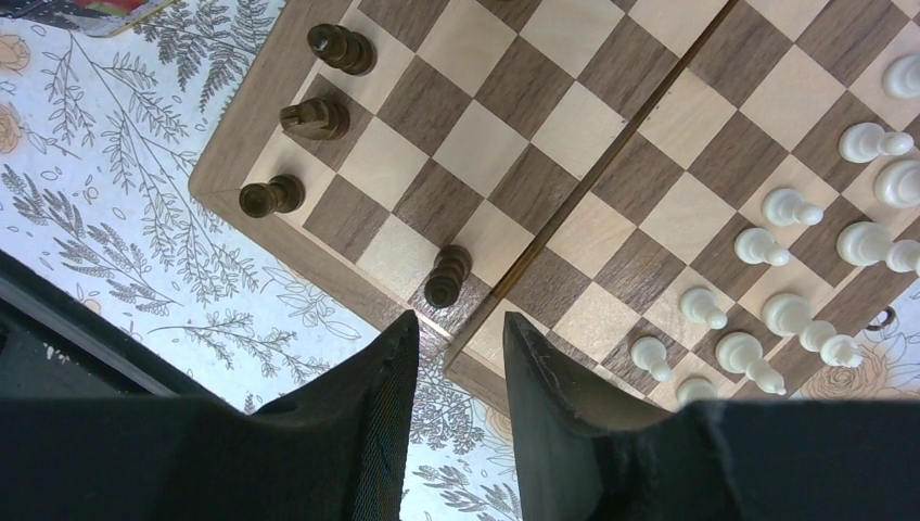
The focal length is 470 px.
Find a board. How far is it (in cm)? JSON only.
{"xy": [579, 132], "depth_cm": 19.7}
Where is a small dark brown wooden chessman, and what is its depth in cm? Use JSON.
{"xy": [276, 195], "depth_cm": 18.9}
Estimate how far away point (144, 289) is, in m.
0.26
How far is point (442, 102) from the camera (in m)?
0.20
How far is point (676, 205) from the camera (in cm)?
20.3
